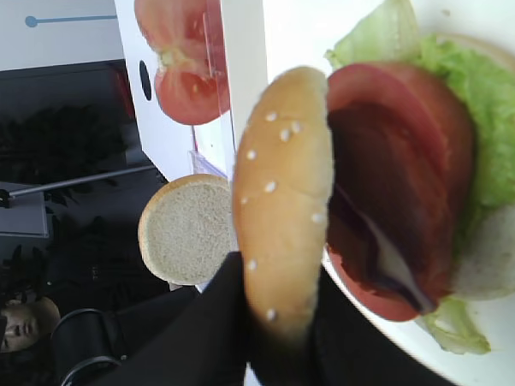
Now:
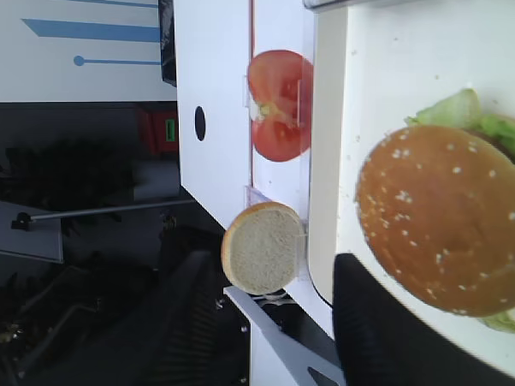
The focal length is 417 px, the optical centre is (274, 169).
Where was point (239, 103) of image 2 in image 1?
hidden
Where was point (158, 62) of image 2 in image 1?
hidden
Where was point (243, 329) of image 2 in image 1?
hidden
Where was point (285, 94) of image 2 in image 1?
[192, 35]
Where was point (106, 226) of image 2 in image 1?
[102, 192]
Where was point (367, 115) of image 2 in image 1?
[291, 53]
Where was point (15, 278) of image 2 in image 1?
[19, 250]
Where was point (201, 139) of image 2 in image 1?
[149, 98]
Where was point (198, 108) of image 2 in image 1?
[141, 62]
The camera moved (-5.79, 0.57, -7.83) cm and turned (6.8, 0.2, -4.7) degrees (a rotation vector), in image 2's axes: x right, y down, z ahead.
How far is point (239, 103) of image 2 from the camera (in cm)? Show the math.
Match in image 1: hidden, so can't triangulate
Depth by eye ≈ 54.7 cm
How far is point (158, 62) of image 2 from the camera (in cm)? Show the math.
Match in image 1: hidden, so can't triangulate
Depth by eye ≈ 152.1 cm
